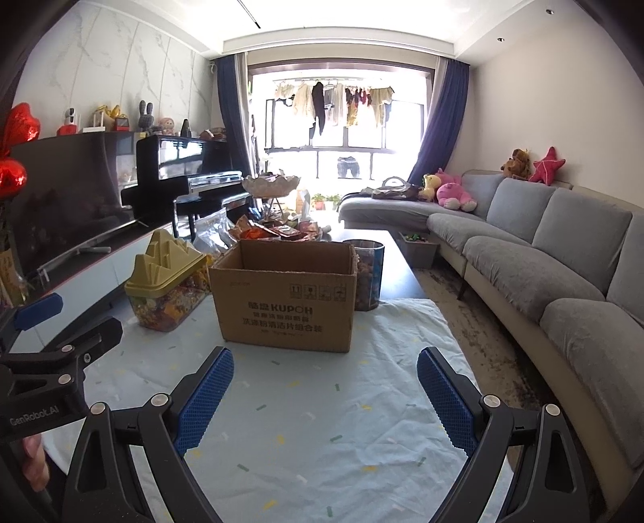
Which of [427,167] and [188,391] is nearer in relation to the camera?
[188,391]

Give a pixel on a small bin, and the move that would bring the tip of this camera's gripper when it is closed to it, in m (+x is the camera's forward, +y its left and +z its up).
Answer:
(419, 250), offset (1.605, -0.688, 0.238)

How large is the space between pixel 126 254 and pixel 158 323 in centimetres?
114.8

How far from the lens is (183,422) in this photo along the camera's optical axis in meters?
0.06

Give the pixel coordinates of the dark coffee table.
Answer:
(395,266)

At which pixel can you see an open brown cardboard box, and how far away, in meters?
(286, 300), 0.370 meters

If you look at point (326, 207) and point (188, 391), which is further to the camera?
point (326, 207)

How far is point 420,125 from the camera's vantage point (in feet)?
9.99

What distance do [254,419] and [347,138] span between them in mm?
4395

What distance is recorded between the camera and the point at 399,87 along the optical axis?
2.64m

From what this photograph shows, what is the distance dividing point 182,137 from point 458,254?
7.702 feet

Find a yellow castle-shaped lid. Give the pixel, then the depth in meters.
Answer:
[167,286], 0.415 meters

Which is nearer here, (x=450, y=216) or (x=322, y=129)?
(x=450, y=216)

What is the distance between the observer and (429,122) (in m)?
2.26

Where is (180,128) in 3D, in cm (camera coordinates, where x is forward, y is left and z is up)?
(191.7, 151.5, 155.8)

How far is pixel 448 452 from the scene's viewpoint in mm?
223

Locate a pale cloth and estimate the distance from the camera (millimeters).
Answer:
(322, 402), 315 millimeters

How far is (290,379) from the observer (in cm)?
35.4

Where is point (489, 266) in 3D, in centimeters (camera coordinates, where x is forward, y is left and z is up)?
(96.5, -75.6, 5.0)

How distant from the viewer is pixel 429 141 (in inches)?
92.33

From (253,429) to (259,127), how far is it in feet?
14.74

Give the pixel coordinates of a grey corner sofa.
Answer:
[543,258]

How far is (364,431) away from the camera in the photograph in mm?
269
